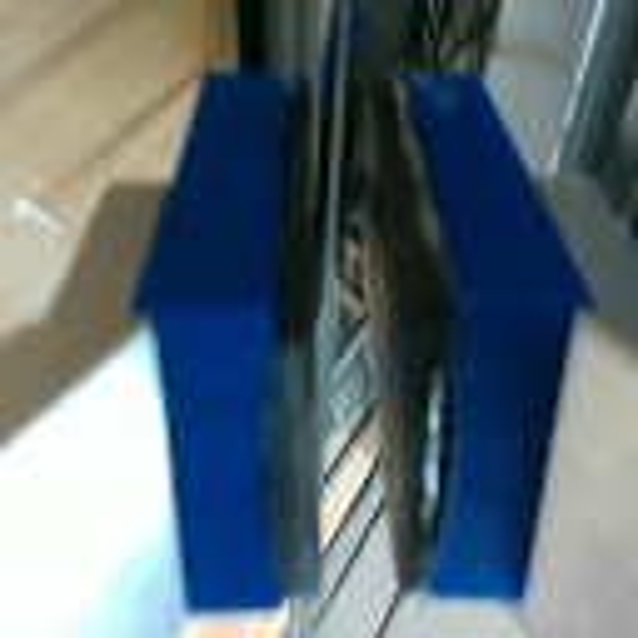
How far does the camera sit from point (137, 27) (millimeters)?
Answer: Depth: 175 mm.
